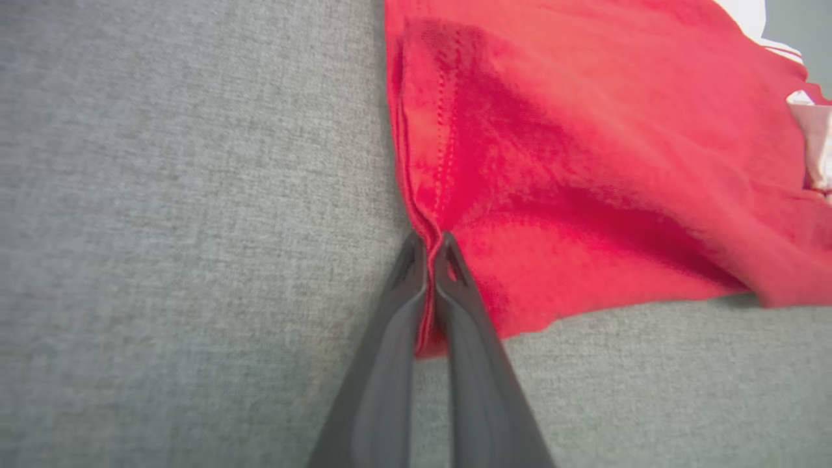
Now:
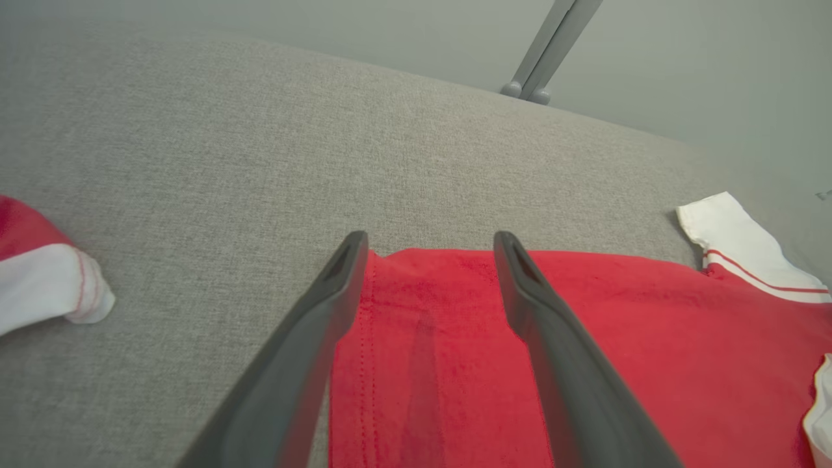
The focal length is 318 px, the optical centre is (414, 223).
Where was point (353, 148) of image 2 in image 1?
out of view
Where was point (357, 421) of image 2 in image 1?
[405, 140]
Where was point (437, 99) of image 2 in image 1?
out of view
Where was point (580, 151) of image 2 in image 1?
out of view
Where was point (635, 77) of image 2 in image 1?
out of view
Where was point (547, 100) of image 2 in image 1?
out of view
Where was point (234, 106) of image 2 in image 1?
out of view
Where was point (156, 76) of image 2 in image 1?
out of view
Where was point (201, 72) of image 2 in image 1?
out of view
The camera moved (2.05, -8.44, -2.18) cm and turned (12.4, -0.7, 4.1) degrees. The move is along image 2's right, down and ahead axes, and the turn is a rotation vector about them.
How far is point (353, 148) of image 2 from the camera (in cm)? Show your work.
In image 1: out of view, so can't triangulate
Depth by eye ≈ 21.4 cm
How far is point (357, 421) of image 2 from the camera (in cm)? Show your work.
In image 1: (405, 140)
Lens distortion: small
With the camera's turn undone = (405, 140) rotated by (-12.4, 0.7, -4.1) degrees = (406, 211)
Parallax in y = 211 - 421 = -210 px
Pixels from centre = 211 - 223 = -12 px
Depth = (focal length × move down - pixels from centre × move ahead) / parallax = (318 × (-8.44) - (-12) × (-2.18)) / (-210) = (-2683.92 - 26.16) / (-210) = -2710.08 / (-210) = 12.9 cm
